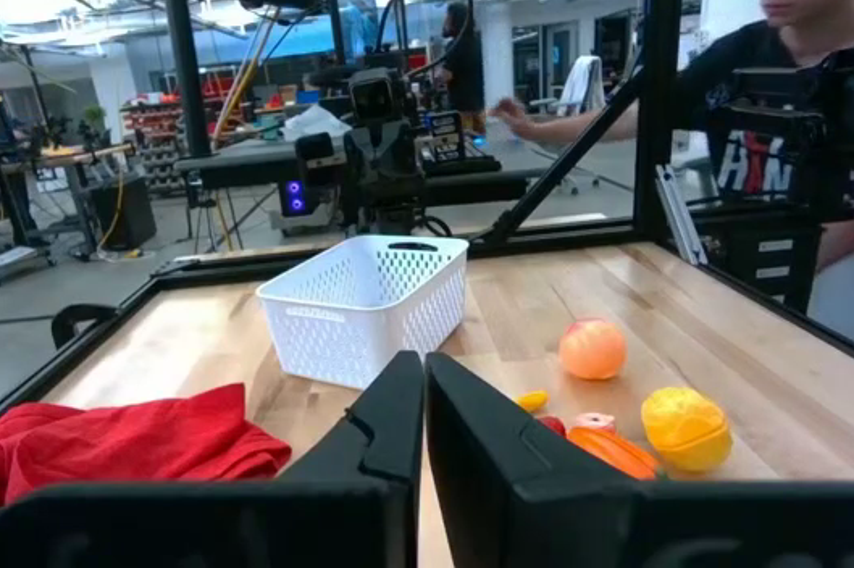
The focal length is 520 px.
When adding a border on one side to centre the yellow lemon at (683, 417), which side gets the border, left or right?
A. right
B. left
A. right
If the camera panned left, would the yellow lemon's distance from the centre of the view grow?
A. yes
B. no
A. yes
